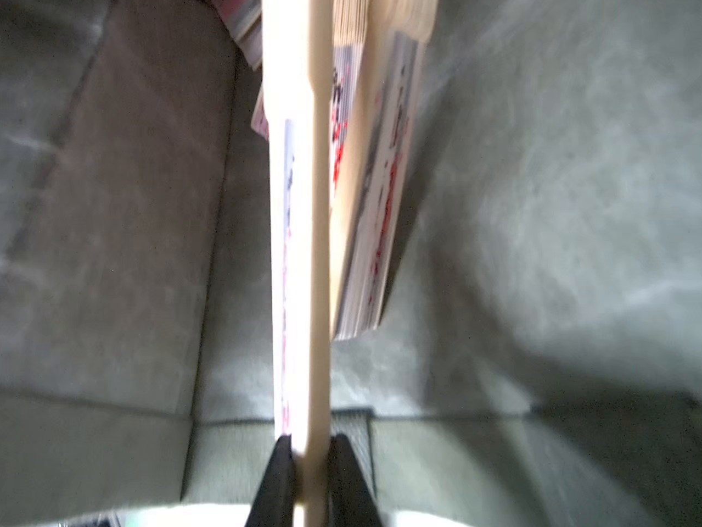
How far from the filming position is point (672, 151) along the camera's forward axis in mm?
77

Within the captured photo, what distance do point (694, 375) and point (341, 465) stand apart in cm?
7.0

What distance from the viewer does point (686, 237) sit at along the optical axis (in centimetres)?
7.6

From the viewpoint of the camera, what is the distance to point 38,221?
98mm

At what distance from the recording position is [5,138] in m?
0.094

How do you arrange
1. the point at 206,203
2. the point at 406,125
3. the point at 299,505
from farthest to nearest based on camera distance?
the point at 206,203, the point at 406,125, the point at 299,505

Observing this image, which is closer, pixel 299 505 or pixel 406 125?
pixel 299 505

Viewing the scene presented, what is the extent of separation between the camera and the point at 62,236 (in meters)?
0.105

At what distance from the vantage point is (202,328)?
172 mm

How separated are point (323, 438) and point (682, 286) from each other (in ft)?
0.246

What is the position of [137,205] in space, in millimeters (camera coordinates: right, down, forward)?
(-85, -21, 137)

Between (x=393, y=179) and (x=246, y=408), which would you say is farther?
(x=246, y=408)

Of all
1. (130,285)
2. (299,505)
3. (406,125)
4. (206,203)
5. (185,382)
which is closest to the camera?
(299,505)

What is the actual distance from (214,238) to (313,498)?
13.5 cm

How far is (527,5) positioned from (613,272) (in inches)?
2.79

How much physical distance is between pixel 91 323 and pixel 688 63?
6.44 inches

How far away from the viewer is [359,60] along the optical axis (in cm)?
10.7

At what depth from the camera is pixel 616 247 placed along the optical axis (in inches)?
3.29

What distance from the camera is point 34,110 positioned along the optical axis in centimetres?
10.1

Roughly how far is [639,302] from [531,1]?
7.7 centimetres

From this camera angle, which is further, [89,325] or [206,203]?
[206,203]

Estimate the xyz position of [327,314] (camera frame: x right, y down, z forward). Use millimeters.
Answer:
(-5, 10, 80)

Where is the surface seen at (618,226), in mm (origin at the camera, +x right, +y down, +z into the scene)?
(55, -7, 83)
